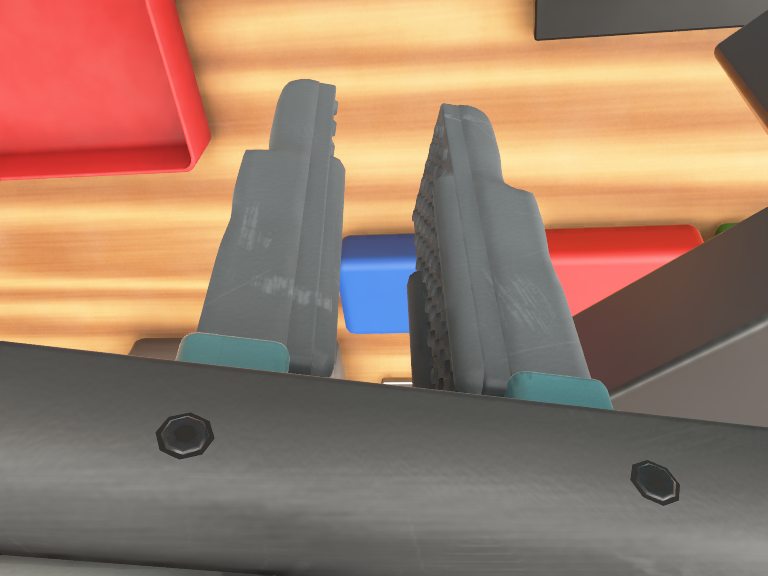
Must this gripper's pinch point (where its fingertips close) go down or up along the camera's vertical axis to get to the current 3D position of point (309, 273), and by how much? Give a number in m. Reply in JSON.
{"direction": "down", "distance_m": 0.027}

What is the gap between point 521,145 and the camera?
466 millimetres

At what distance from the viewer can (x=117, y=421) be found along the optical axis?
0.200 ft

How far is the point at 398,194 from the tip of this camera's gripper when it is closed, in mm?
349

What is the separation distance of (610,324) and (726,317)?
0.089 feet

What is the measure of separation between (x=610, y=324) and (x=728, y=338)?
29 mm

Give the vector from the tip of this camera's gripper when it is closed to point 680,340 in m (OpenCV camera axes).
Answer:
(0.060, 0.039, -0.010)

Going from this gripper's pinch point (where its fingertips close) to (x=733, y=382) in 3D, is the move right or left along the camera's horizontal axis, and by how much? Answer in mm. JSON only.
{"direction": "right", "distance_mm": 70}

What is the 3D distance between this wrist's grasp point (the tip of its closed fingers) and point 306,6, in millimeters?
309

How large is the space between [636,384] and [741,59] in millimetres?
68

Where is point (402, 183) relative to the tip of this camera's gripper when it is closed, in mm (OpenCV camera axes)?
(14, -44, 341)

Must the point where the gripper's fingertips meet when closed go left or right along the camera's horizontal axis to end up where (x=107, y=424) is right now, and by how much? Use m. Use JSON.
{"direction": "left", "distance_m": 0.022}

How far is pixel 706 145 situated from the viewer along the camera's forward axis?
45.4cm

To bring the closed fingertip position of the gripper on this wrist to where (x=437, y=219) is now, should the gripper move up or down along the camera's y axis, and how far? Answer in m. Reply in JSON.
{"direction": "down", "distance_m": 0.017}

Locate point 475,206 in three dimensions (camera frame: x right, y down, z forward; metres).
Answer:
(0.015, -0.013, 0.116)

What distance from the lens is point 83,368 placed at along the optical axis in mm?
65

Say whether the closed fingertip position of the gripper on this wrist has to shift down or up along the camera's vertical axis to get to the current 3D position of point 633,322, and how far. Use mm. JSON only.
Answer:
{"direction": "down", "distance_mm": 36}

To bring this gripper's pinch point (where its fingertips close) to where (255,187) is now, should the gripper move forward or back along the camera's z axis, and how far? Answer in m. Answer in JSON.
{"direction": "back", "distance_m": 0.043}

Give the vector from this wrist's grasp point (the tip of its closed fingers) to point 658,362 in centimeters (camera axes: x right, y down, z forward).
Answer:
(5.6, 4.3, -0.9)

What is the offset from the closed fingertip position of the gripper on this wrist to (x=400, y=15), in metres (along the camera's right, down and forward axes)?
(0.011, -0.133, 0.270)
